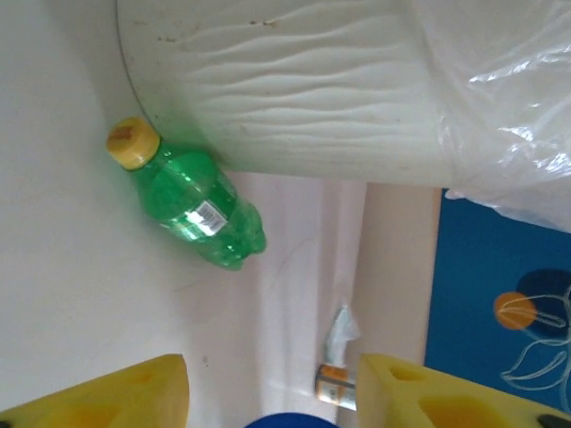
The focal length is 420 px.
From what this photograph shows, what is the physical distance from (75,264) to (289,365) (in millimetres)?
364

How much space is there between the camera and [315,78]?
225 millimetres

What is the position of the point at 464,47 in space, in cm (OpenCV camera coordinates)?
(7.3, -6.8, 17.5)

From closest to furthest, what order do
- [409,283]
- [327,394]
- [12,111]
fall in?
[12,111] < [327,394] < [409,283]

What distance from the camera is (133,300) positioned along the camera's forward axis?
309 millimetres

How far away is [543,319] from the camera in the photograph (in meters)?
0.69

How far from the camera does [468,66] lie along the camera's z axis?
17.8 cm

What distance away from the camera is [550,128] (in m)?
0.18

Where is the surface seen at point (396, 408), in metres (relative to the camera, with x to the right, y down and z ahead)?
(0.018, 0.031, 0.067)

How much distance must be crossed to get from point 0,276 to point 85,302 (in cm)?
6.0

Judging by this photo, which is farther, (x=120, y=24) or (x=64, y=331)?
(x=120, y=24)

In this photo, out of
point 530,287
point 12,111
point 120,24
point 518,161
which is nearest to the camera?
point 518,161

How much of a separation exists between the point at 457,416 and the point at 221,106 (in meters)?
0.23

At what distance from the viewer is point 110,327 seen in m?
0.29

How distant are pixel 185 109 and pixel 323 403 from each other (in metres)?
0.56

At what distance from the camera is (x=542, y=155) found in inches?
7.57

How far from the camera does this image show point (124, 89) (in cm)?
29.1

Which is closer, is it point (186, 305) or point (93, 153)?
point (93, 153)

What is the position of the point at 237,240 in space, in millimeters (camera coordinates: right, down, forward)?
(-39, 21, 335)

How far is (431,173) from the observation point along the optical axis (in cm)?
24.5

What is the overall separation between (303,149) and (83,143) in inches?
5.59

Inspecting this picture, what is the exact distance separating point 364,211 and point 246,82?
0.63 metres

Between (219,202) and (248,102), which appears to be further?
(219,202)
